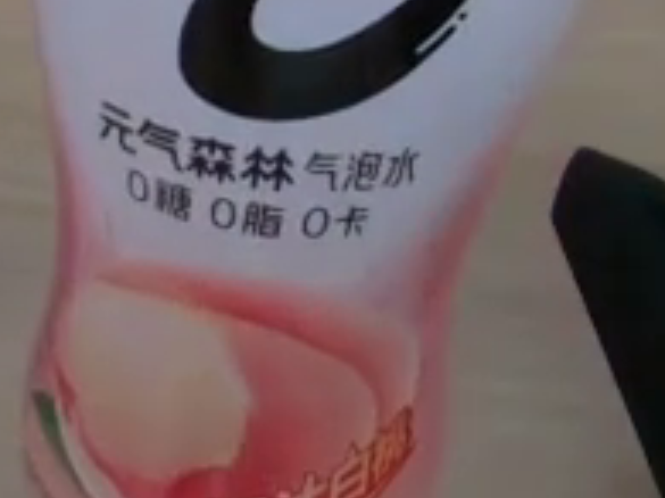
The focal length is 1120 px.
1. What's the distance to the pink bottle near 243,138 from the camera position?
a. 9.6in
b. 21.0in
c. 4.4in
c
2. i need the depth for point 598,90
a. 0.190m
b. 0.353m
b
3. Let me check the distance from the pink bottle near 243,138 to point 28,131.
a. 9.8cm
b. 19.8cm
b
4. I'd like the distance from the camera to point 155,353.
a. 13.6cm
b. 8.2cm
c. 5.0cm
a
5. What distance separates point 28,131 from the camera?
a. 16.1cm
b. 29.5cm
b
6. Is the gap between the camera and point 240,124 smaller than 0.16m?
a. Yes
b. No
a
